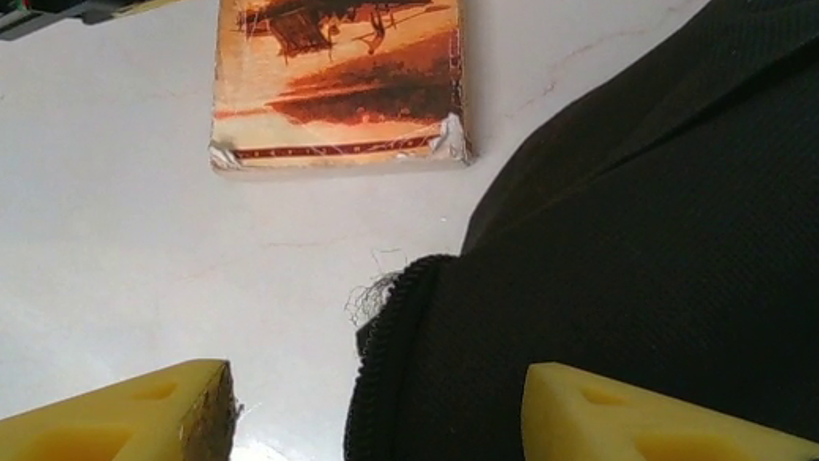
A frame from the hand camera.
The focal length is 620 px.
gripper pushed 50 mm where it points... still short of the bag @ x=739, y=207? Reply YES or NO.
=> NO
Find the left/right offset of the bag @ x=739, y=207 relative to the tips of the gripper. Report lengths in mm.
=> 65 mm to the right
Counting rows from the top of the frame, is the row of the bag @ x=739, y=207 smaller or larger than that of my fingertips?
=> smaller
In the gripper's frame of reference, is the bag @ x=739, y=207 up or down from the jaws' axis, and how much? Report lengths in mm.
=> 17 mm up
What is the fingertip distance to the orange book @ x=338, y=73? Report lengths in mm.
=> approx. 174 mm
